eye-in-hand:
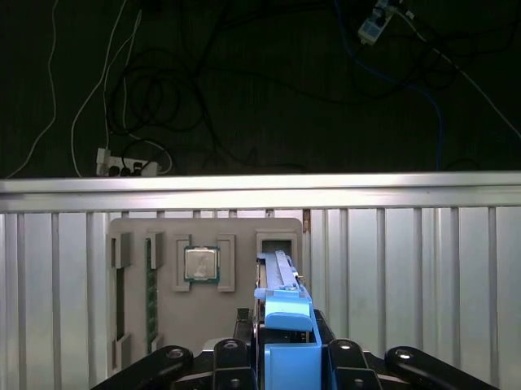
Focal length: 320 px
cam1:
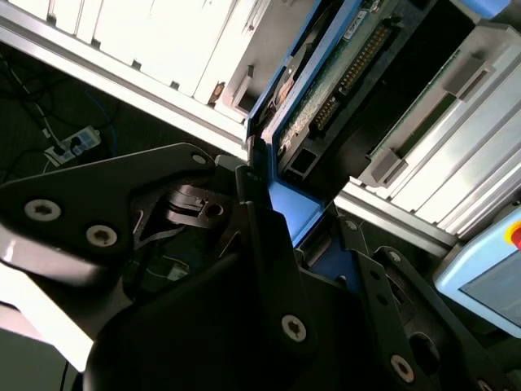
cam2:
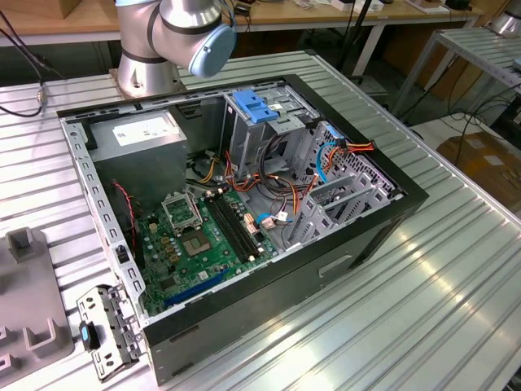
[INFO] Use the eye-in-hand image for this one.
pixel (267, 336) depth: 127 millimetres.
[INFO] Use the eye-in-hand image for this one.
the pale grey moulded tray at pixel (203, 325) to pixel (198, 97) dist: 1017 millimetres.
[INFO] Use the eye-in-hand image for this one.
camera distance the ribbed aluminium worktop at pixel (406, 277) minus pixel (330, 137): -840 millimetres.
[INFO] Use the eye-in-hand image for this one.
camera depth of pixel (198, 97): 1205 millimetres.
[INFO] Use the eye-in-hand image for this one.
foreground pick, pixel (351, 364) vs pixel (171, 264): Pixel (351, 364).
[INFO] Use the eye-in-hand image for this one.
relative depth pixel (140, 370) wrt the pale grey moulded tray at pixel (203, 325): -251 millimetres.
